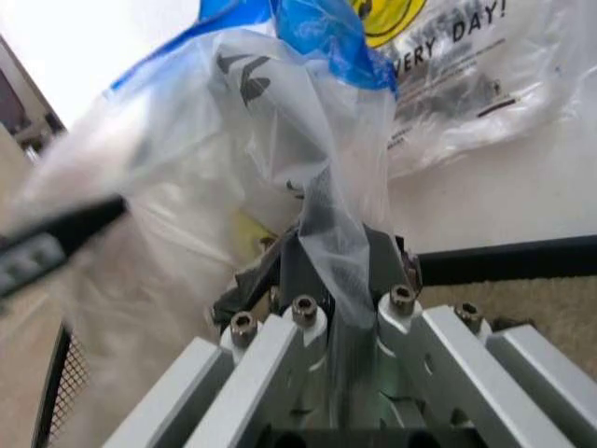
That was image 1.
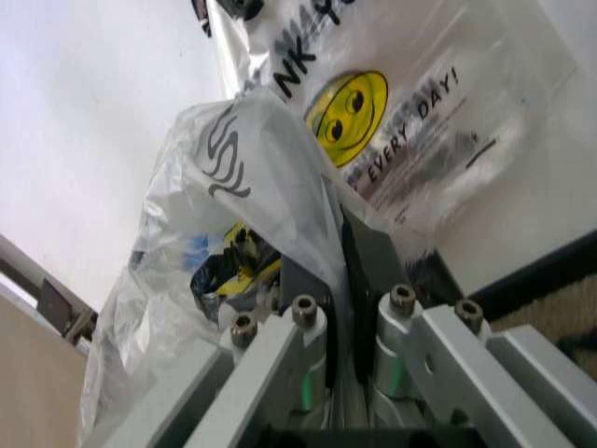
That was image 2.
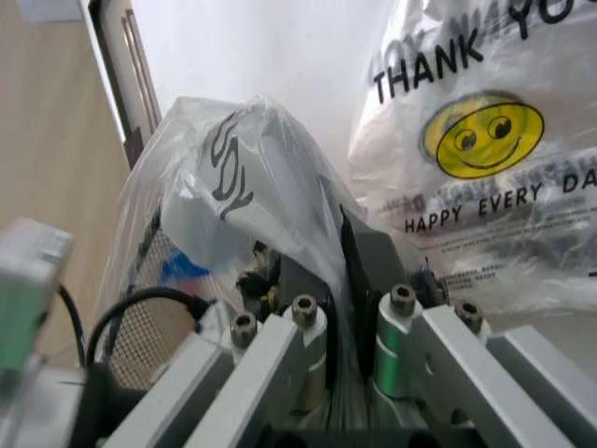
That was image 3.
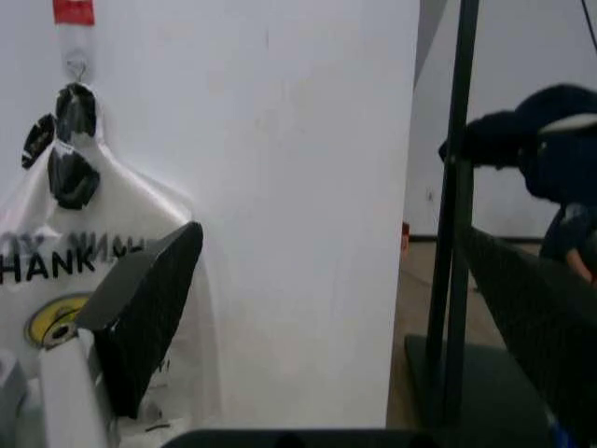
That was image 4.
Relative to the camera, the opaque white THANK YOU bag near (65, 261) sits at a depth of 0.428 meters.
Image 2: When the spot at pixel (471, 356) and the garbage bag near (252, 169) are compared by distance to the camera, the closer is the spot at pixel (471, 356).
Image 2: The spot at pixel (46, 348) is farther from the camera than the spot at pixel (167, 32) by 1.405 meters.
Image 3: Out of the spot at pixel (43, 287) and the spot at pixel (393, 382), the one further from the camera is the spot at pixel (43, 287).
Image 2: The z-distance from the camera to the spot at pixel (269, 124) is 0.138 meters.
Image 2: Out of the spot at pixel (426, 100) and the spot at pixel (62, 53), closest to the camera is the spot at pixel (426, 100).
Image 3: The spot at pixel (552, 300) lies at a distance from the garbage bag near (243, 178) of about 0.381 meters.
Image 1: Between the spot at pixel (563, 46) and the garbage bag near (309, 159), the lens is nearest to the garbage bag near (309, 159).
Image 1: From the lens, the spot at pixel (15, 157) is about 1.708 meters away.
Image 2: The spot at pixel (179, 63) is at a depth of 0.419 meters.
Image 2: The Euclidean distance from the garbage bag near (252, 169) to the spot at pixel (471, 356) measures 0.096 meters.
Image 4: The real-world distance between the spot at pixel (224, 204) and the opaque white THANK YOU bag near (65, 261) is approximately 0.229 meters.
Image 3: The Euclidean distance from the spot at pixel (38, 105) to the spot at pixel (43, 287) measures 2.031 meters.
